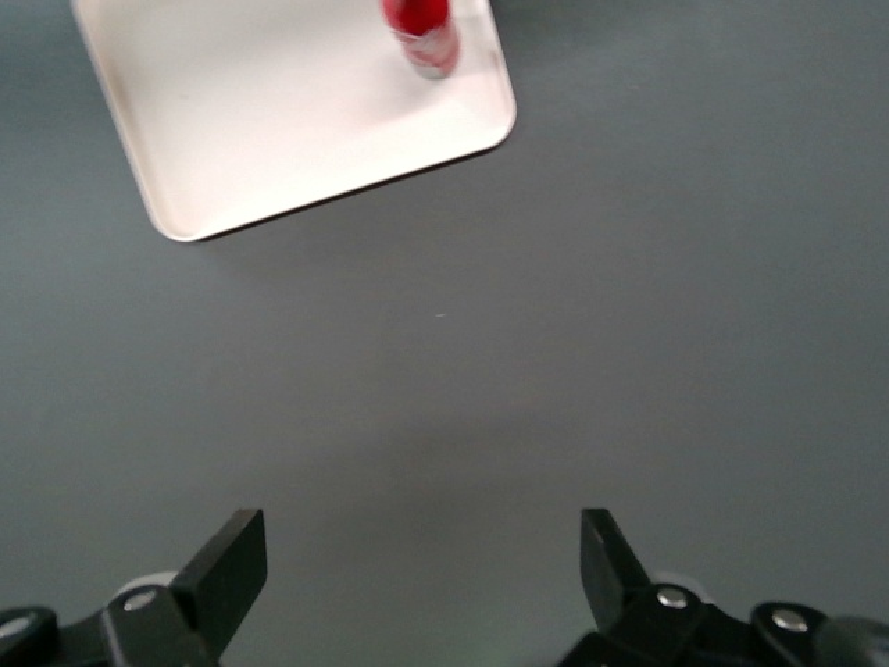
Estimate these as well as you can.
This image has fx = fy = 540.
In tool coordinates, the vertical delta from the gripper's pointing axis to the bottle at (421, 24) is twenty-five centimetres up.
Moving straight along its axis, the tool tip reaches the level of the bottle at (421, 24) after twenty-seven centimetres.
